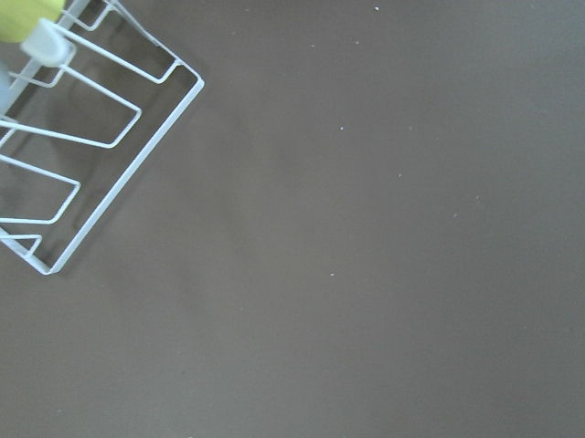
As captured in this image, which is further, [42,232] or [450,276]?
[42,232]

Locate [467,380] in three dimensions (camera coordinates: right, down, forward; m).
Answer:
(0.153, 0.140, 0.373)

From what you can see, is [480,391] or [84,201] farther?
[84,201]

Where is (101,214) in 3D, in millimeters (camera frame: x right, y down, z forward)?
(-178, -6, 394)

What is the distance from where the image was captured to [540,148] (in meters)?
0.378

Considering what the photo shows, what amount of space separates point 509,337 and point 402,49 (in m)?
0.274

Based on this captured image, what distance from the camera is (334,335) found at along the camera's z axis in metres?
0.380

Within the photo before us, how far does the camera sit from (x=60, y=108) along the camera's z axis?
40.8cm

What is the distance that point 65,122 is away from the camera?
1.336 feet

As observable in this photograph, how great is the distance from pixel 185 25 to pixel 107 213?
190mm

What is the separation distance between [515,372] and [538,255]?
0.104 metres

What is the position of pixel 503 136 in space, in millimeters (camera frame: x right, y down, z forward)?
(188, -76, 380)

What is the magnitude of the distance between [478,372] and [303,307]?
163 mm

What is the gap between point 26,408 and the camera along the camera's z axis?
0.393m

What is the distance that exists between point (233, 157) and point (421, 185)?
6.76 inches

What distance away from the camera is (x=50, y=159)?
1.322 ft

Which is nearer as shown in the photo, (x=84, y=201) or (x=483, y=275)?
(x=483, y=275)

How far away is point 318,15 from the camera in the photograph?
39.0 centimetres

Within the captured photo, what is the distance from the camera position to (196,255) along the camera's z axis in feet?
1.274

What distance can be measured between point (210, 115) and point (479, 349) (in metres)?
0.319

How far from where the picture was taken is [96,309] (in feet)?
1.284
